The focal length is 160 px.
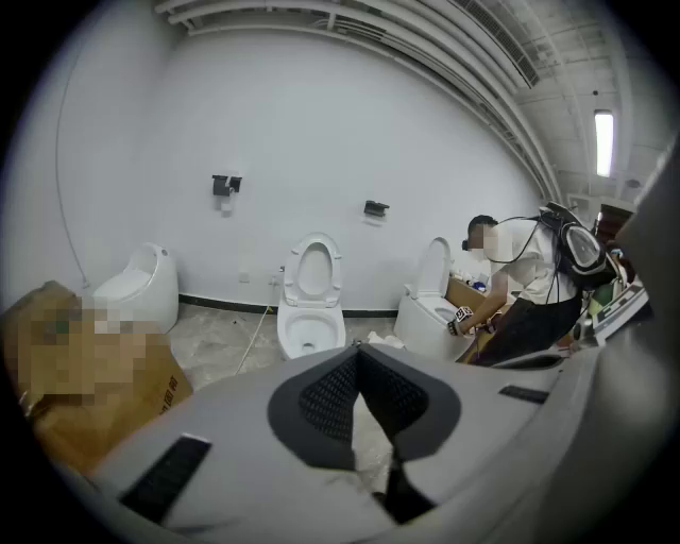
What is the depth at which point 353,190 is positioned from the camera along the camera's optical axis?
1158 mm

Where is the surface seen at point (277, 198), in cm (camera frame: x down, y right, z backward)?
(-50.8, -52.7, -104.6)

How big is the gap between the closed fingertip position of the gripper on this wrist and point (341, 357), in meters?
0.025

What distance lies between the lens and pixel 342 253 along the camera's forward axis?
1327 mm

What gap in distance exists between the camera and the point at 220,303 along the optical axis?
118.9 cm

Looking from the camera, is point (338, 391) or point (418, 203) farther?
point (418, 203)

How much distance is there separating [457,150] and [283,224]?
1796mm

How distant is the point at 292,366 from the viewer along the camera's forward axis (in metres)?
0.077

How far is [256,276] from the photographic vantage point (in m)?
1.215

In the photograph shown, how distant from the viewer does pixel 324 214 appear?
3.851ft

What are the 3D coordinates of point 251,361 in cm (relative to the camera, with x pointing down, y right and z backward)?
(60.5, -64.0, -84.8)

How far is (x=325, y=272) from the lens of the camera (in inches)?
39.98

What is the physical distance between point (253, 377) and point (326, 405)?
0.039m

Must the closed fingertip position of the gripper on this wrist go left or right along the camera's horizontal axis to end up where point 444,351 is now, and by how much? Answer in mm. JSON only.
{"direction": "right", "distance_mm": 647}

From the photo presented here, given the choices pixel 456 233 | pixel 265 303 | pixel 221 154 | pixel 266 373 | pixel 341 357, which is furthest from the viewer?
pixel 456 233

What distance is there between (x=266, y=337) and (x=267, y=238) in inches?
29.66

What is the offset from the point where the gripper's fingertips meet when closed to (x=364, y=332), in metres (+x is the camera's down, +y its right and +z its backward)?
(0.527, 0.122, -1.277)

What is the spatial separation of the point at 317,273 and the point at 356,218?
0.561 meters

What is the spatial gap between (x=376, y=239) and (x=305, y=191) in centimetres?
69.2

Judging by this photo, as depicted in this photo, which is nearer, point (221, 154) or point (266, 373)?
point (266, 373)

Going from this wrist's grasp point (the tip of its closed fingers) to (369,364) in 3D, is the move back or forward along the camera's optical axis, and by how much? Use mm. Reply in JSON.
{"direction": "back", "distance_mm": 21}

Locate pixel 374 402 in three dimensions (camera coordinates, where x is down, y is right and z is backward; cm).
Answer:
(8.4, 1.5, -8.2)

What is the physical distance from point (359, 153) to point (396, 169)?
335 mm

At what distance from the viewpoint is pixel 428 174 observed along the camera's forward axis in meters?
1.245

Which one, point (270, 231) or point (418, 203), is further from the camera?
point (418, 203)

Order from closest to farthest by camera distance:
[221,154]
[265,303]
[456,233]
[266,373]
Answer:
[266,373] → [221,154] → [265,303] → [456,233]

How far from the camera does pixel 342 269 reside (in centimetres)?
138.1
